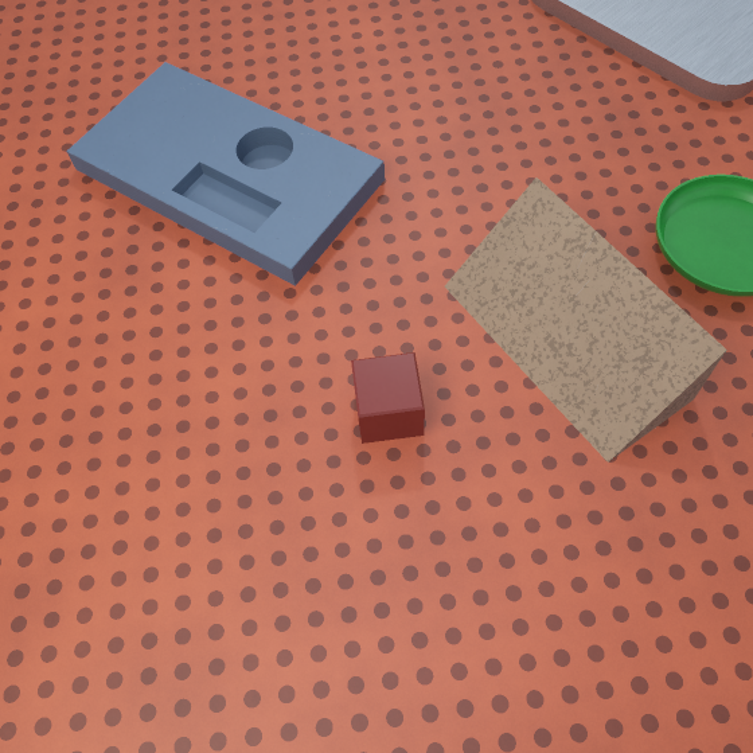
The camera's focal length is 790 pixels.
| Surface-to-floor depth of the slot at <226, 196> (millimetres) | 11 |
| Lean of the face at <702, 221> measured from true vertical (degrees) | 90 |
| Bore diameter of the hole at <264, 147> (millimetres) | 37 |
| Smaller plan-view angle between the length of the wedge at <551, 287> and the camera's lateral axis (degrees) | 55 |
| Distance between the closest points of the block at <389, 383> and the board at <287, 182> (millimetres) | 81 |
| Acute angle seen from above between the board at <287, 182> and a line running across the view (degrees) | 33 |
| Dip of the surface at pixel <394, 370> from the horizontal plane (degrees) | 0 |
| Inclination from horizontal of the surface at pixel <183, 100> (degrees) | 0 |
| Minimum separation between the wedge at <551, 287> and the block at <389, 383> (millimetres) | 53 |
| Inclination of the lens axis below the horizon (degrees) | 61 |
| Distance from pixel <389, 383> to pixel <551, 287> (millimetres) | 109 |
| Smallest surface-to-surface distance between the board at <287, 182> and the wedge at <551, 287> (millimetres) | 76 |
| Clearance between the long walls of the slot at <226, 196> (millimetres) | 28 |
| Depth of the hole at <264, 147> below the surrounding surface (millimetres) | 16 |
